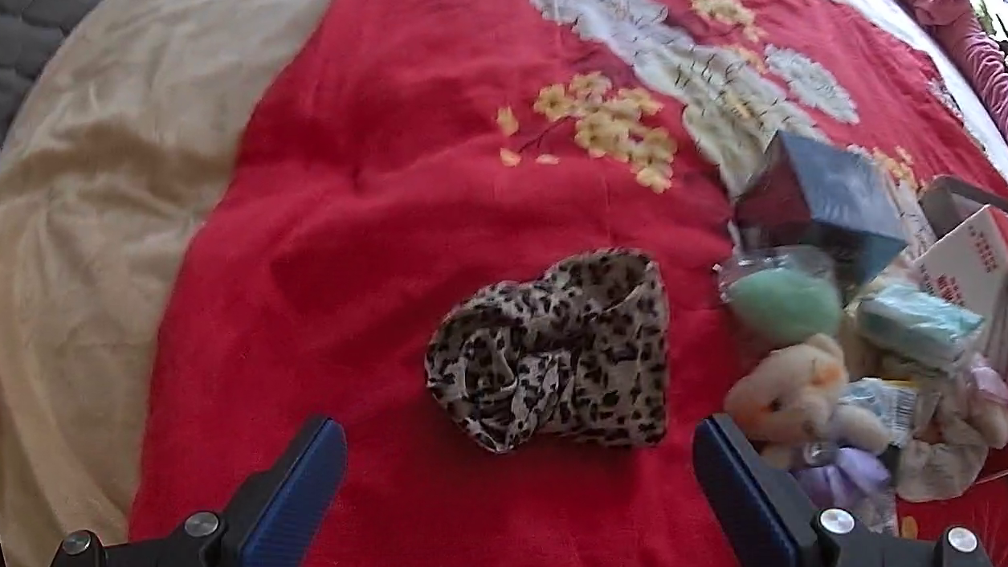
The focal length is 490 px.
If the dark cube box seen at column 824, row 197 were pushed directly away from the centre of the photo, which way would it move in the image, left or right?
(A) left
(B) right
B

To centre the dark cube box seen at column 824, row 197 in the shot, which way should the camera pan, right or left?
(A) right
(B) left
A

